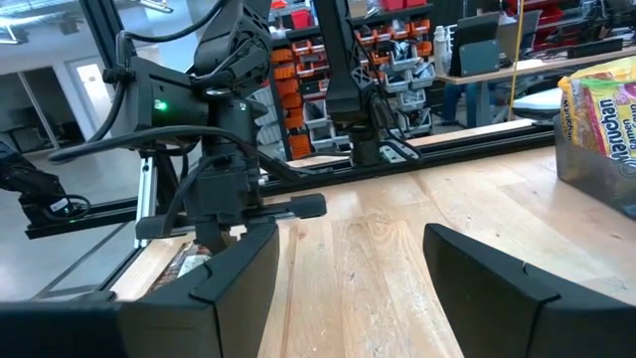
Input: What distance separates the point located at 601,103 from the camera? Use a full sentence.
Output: The depth of the point located at 601,103 is 373 mm.
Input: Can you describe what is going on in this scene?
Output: This is a workshop or lab with black robot arms mounted around a wooden table, seen from between two dark gripper fingers. A container holding colorful packaging sits at the right edge of the table. Behind it are racks of orange and grey bins and a cluttered desk.
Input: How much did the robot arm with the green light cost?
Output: The photo can't show what the robot arm cost, so I can't tell.
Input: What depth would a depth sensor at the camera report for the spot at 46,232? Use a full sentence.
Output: The spot at 46,232 is at a depth of 589 mm.
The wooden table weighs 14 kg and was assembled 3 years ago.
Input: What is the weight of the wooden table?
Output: 14 kg
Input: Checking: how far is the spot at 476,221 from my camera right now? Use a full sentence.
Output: From the lens, the spot at 476,221 is about 379 mm away.
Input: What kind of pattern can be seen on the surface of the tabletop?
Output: It has a wood grain pattern made up of joined planks or strips.
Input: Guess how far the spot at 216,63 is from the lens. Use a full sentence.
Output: From where the picture was taken, the spot at 216,63 is about 307 mm away.
